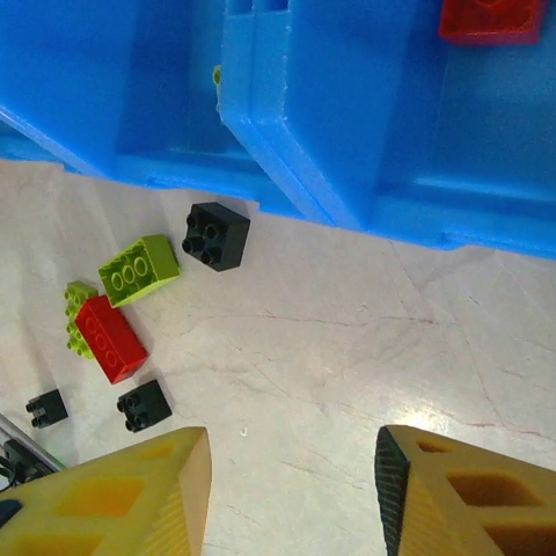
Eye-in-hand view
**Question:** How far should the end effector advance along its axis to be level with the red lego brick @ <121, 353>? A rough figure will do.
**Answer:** 219mm

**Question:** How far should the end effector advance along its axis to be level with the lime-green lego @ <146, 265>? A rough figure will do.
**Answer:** 208mm

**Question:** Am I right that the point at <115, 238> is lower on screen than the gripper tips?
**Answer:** No

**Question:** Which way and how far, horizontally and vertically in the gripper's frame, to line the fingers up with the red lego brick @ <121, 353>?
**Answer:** Left 129mm, down 132mm

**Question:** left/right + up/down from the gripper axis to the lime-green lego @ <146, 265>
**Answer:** Left 96mm, down 53mm

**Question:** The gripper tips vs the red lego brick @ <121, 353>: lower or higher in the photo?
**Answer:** Lower

